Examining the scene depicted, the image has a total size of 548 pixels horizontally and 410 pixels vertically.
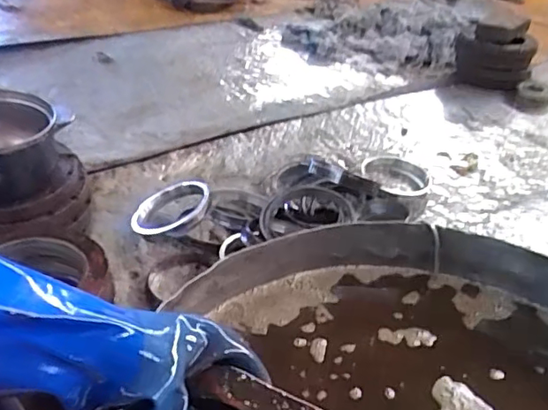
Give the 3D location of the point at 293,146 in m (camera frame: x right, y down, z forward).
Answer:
(0.051, -0.157, 1.493)

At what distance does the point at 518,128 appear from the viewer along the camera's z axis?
1614 millimetres

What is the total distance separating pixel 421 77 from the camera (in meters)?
1.91

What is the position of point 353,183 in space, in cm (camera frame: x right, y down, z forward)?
(16.8, -4.6, 117.4)

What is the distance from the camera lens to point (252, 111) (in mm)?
1690

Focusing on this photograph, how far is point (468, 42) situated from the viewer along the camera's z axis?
5.941 ft

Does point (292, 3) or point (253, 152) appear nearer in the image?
point (253, 152)

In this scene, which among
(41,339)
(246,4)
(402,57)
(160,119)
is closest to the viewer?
(41,339)

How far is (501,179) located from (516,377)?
3.069 ft

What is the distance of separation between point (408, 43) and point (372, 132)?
25.51 inches

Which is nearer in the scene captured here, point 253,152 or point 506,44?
point 253,152

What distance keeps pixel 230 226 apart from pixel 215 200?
0.12 m

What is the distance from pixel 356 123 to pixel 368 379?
1.08m

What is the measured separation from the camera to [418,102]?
165.1 cm

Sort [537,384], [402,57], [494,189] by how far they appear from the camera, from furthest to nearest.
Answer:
[402,57] → [494,189] → [537,384]

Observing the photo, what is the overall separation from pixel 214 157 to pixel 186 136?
0.449ft

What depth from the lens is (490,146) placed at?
60.53 inches

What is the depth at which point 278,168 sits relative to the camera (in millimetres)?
1382

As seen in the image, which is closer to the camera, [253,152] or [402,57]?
[253,152]

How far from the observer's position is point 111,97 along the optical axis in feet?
5.72

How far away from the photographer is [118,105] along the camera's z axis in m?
1.70

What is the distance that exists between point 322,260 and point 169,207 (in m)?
0.70

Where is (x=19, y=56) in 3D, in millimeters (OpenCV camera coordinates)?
(-856, -497, 1886)
